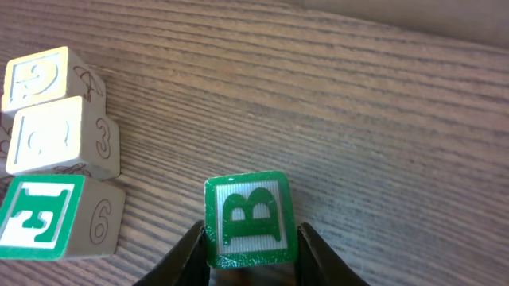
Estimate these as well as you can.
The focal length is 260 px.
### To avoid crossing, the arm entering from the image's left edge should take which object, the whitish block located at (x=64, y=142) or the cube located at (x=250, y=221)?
the whitish block

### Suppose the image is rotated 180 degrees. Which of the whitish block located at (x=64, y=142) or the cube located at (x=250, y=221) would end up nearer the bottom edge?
the whitish block

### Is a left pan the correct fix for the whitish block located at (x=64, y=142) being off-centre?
yes

